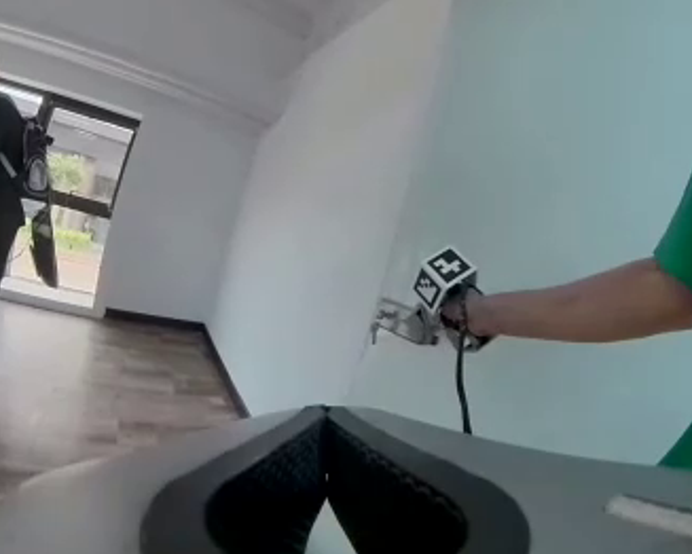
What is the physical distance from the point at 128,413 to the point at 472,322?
1734 mm

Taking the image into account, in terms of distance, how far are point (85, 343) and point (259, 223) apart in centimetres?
149.4

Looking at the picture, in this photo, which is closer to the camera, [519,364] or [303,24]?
[519,364]

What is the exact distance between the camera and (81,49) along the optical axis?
63.18 inches

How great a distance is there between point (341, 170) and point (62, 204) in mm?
2430

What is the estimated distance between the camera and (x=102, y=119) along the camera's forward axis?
2.067m

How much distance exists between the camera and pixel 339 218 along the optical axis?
1369mm

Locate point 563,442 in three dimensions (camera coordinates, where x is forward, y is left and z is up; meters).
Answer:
(0.572, -0.458, -0.354)

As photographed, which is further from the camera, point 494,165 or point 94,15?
point 94,15

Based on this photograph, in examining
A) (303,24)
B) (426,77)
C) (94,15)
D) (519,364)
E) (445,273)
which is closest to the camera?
(445,273)

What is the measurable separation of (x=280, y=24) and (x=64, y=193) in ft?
8.142

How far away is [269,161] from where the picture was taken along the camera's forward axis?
2.293 metres

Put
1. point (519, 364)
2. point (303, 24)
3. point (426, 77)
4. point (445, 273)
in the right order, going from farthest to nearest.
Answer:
point (303, 24), point (426, 77), point (519, 364), point (445, 273)

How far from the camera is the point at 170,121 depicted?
7.467 ft

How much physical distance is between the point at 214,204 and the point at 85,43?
1.685 meters

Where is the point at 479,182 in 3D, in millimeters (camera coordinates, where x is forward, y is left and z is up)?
(842, -376, 260)

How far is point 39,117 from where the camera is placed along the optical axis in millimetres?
1801

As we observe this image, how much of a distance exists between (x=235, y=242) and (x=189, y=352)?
94.5 cm

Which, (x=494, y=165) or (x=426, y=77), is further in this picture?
(x=426, y=77)

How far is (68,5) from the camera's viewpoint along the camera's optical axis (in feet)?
4.897

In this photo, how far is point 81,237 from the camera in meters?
2.198

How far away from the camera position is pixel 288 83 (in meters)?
2.439

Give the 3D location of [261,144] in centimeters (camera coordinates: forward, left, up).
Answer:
(258.0, 73.2, 115.1)
